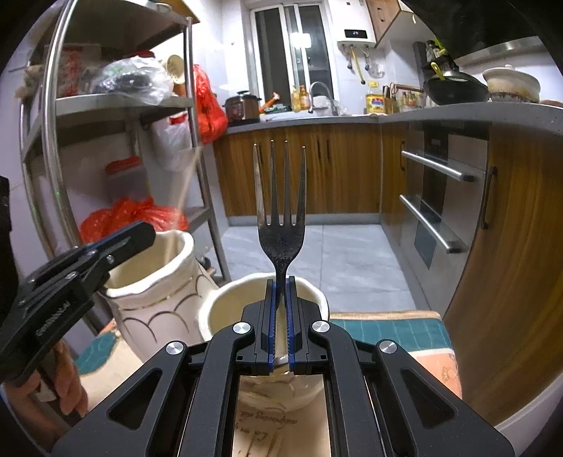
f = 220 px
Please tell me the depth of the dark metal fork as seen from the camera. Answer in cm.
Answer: 11.7 cm
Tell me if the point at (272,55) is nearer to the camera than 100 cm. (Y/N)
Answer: N
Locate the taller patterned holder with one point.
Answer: (165,285)
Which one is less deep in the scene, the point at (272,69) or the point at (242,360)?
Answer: The point at (242,360)
